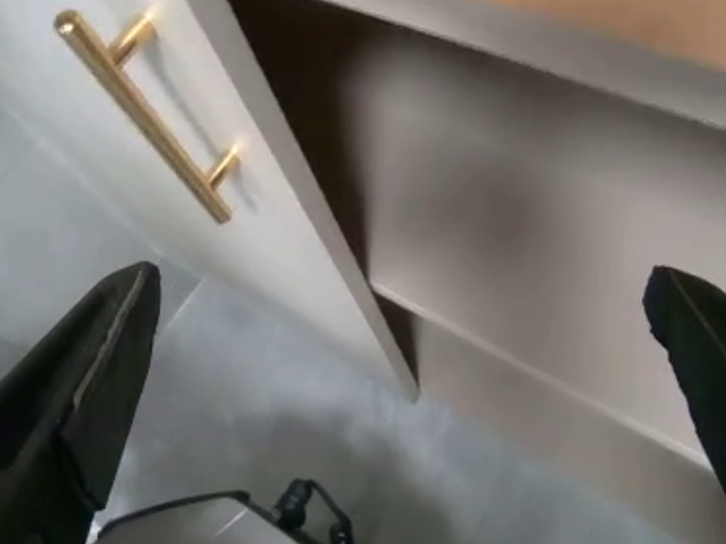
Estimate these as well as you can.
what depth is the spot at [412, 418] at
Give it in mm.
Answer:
About 832 millimetres.
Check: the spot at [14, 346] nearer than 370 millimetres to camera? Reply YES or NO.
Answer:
NO.
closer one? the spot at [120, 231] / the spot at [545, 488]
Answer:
The spot at [545, 488].
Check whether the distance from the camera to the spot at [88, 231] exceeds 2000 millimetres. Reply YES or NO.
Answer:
NO.
